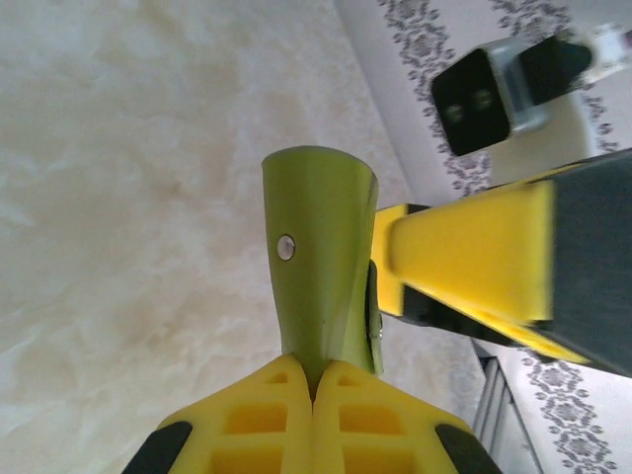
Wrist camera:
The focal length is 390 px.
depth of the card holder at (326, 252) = 4 in
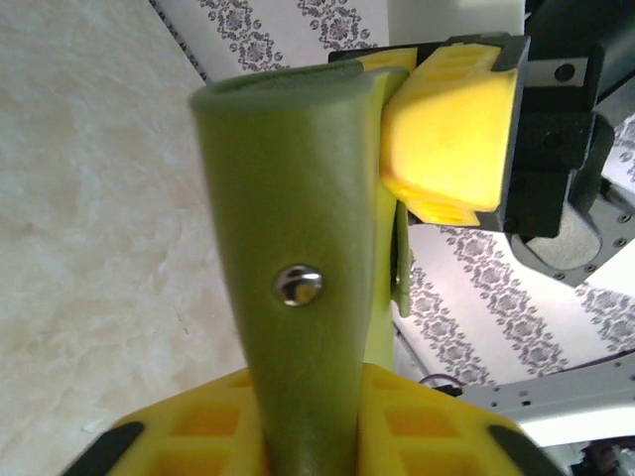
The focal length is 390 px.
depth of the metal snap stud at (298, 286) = 2 in
